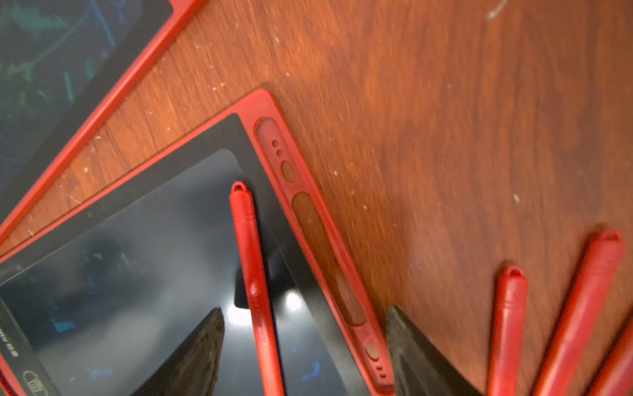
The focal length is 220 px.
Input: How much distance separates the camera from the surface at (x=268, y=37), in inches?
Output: ~3.3 in
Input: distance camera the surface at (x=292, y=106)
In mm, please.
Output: ~87 mm
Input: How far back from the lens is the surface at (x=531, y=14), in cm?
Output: ~7.1 cm
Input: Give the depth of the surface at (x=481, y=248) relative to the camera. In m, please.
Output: ~0.085 m
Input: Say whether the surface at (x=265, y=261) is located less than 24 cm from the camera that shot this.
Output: yep
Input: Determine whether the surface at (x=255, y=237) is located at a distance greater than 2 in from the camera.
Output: yep
